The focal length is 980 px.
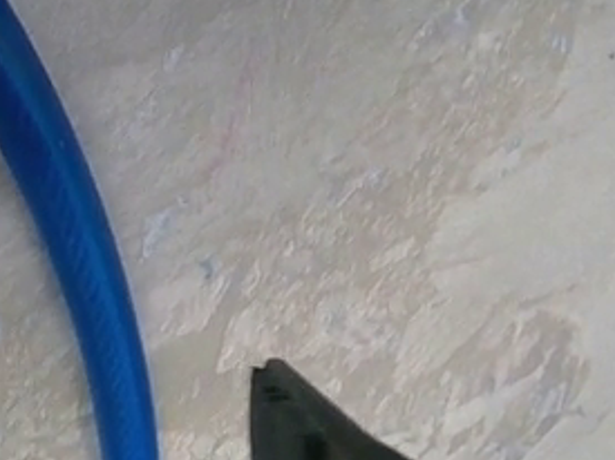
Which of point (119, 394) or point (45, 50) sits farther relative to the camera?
point (119, 394)

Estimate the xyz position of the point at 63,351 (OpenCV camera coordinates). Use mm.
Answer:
(-48, 24, 187)

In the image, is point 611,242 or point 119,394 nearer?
point 119,394

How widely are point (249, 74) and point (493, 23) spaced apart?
2.49 inches

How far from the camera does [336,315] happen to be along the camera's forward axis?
0.778ft

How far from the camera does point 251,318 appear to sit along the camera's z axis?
0.218 metres

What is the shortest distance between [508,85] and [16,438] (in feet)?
0.442

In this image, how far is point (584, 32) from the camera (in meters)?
0.242

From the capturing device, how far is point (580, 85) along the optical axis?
25.2 centimetres

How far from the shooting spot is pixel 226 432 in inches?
9.15

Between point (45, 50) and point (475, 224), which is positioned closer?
point (45, 50)

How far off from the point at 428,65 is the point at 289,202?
0.134ft

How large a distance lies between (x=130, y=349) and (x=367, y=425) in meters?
0.103

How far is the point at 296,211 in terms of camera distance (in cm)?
21.0

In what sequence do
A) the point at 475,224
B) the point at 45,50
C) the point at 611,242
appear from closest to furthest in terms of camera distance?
the point at 45,50 < the point at 475,224 < the point at 611,242

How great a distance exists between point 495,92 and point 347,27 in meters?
0.052

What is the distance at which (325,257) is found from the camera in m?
0.223

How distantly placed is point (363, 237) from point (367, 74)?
4.1 cm

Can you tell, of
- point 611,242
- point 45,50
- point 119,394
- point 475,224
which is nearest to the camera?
point 45,50

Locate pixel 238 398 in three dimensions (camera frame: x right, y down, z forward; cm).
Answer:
(-1.7, 4.0, 22.9)

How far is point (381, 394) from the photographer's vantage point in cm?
26.5

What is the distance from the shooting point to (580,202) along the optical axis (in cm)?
27.9

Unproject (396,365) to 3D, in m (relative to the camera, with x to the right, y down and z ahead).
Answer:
(0.022, 0.036, 0.264)
